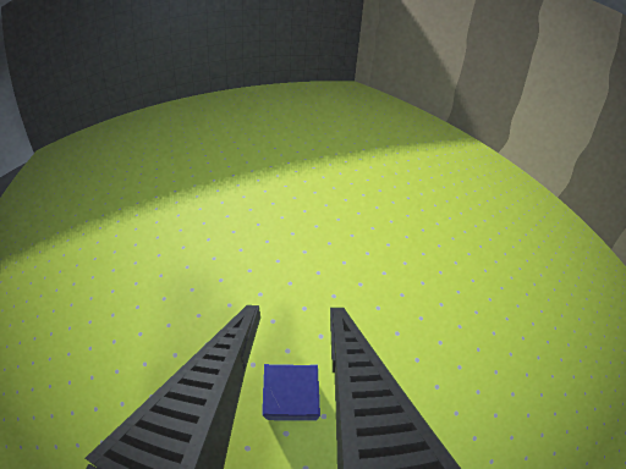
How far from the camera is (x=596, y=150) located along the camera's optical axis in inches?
10.04

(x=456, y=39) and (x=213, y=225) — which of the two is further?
(x=456, y=39)

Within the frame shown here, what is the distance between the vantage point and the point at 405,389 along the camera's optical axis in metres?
0.14

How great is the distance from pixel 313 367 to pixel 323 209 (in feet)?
0.57

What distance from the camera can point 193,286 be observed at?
0.19 m

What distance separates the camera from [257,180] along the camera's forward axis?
0.997ft

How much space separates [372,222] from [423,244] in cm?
5.7

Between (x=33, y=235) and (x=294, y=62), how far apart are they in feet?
2.57

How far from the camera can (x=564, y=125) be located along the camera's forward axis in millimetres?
301

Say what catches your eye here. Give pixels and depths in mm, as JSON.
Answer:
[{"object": "block", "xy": [291, 392], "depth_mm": 117}]

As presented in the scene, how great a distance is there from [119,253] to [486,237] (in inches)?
15.45

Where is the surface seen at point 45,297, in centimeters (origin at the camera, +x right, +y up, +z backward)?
(-26.4, -6.2, -15.6)

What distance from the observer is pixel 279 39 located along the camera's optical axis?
2.016 ft

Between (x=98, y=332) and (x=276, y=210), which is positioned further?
(x=276, y=210)

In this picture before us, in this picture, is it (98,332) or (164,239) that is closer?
(98,332)

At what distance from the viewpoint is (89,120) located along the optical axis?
1.601 ft

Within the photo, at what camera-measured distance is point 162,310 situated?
0.566ft

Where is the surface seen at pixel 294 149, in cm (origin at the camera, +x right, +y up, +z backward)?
(-2.8, 12.4, -36.8)
